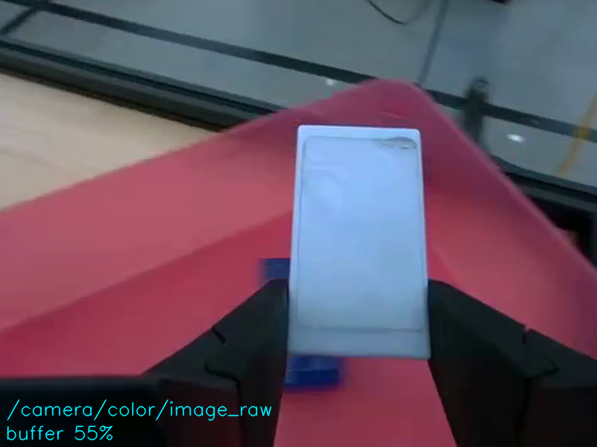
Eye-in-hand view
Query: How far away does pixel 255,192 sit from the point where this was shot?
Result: 0.218 m
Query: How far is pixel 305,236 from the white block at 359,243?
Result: 0.013 m
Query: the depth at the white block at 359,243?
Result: 0.099 m
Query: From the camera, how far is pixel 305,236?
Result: 0.101 m
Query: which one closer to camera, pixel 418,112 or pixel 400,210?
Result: pixel 400,210
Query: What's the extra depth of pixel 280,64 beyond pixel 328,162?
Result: 1.541 m
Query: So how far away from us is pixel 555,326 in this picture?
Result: 0.170 m
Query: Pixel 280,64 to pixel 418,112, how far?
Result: 1.580 m
